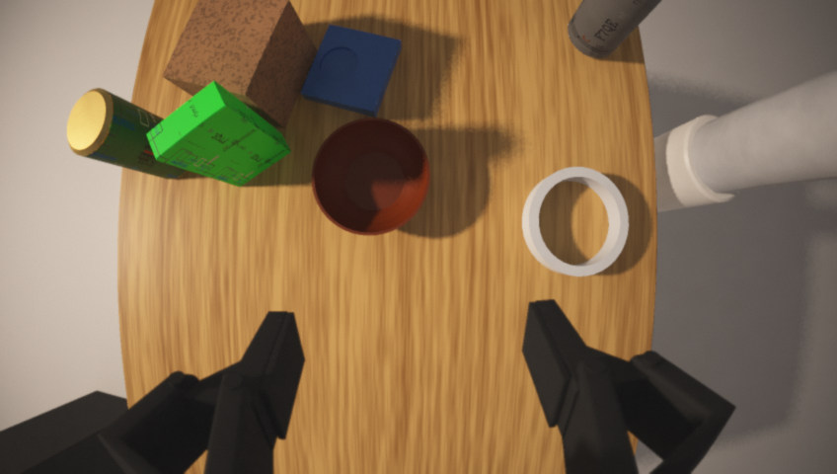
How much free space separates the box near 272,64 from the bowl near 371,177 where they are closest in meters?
0.052
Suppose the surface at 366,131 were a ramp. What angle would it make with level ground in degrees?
58
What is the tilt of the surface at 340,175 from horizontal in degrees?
44
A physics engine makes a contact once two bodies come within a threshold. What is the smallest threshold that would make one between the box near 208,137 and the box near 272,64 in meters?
0.005
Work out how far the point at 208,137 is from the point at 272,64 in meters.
0.085
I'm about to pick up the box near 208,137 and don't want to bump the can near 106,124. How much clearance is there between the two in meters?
0.043
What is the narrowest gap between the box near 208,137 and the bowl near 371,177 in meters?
0.035
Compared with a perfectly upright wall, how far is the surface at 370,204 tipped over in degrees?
88
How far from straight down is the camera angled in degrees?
2
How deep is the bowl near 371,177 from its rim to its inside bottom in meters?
0.030
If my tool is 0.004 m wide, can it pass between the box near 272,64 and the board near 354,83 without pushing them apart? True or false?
True
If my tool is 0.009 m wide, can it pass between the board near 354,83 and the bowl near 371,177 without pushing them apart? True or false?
True
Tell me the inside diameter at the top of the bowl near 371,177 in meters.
0.091
